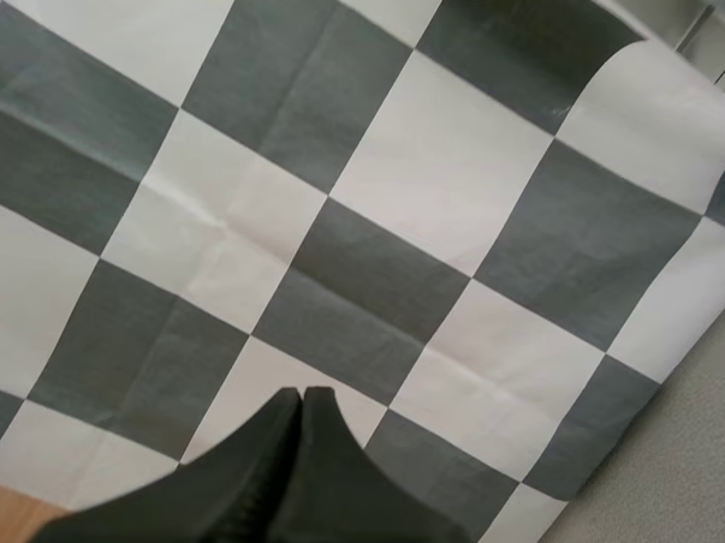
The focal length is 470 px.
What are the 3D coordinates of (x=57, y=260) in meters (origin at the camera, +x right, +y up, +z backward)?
(-0.278, 0.010, -0.418)

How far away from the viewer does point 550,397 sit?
467 mm

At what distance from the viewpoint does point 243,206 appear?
0.435 meters

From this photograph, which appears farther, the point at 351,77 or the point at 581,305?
the point at 581,305

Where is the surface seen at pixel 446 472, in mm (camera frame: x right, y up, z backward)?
(87, -209, -478)

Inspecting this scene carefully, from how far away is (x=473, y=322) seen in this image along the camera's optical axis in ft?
1.492

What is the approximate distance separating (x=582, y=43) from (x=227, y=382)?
45.9cm

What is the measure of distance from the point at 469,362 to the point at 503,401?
5.5 cm

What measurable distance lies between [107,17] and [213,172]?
153mm

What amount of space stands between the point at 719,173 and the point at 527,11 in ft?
0.763

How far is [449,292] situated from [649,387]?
0.738ft

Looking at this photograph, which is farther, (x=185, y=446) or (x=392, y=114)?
(x=185, y=446)

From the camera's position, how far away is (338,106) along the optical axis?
1.383ft

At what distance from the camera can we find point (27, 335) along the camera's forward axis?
42.5cm

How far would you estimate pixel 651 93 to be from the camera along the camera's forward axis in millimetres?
425

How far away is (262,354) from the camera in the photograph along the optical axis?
45.5cm

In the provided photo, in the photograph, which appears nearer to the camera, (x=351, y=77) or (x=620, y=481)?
(x=351, y=77)

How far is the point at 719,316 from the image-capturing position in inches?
17.69

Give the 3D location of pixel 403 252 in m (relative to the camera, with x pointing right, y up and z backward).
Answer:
(0.039, 0.017, -0.442)

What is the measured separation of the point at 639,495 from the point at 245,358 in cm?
39.4

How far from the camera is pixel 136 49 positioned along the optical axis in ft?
1.316
